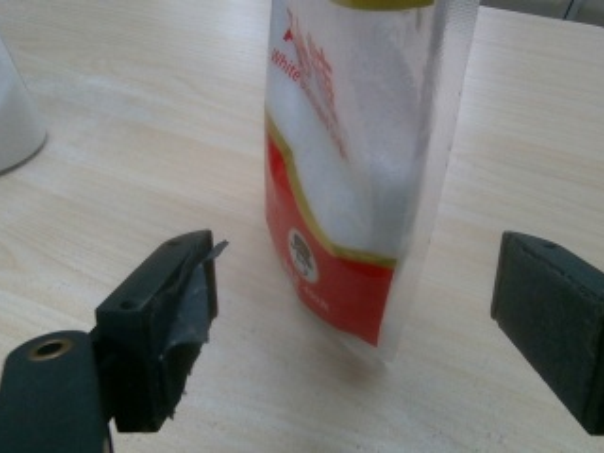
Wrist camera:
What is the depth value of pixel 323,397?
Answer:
157 mm.
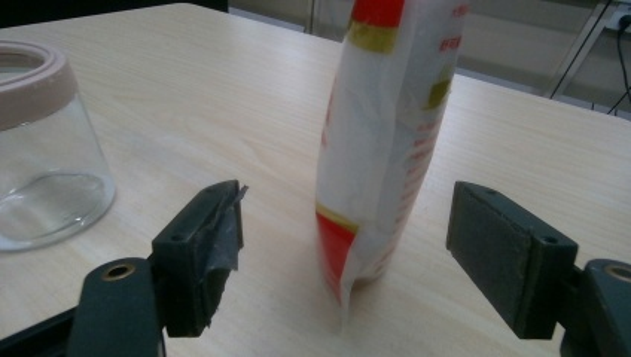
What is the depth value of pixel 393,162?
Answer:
118 mm.
